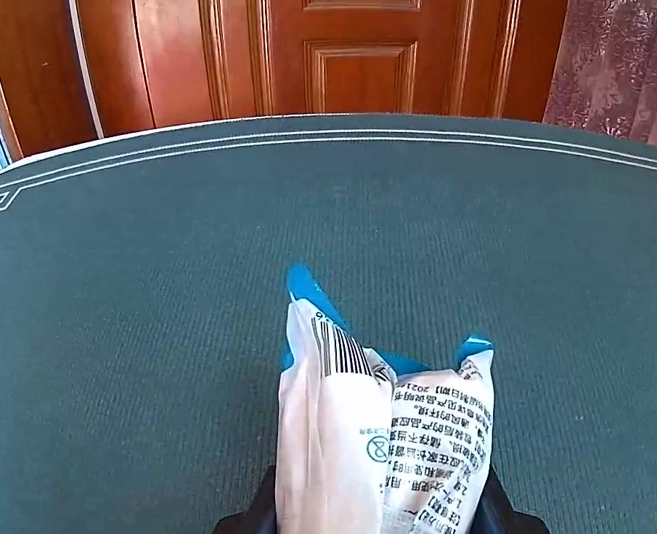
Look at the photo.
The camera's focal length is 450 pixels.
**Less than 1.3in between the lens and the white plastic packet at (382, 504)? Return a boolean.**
false

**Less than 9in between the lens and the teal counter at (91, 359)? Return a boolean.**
true

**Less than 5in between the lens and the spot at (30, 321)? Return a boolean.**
false

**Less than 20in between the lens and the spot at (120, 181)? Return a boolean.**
true

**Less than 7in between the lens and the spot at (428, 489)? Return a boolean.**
true

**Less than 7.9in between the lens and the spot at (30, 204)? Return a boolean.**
false

